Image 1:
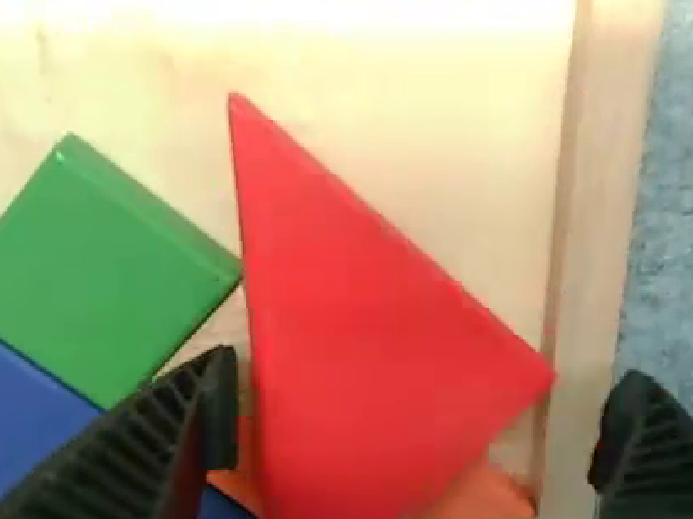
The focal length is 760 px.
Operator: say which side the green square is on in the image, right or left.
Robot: Left
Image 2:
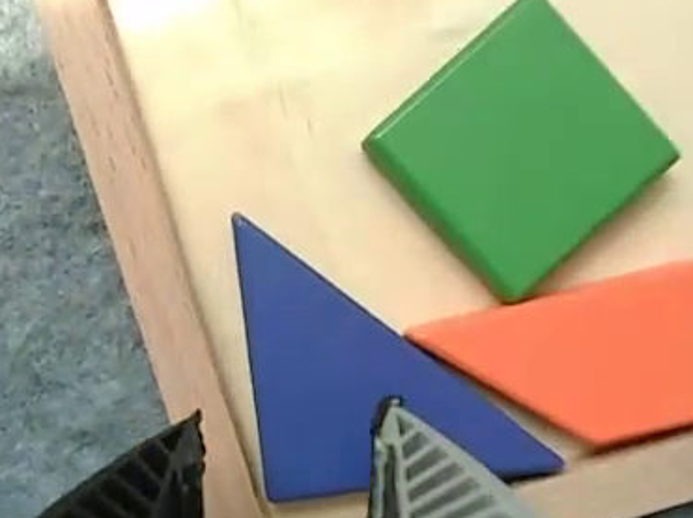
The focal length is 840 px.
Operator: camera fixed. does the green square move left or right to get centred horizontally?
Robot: Left
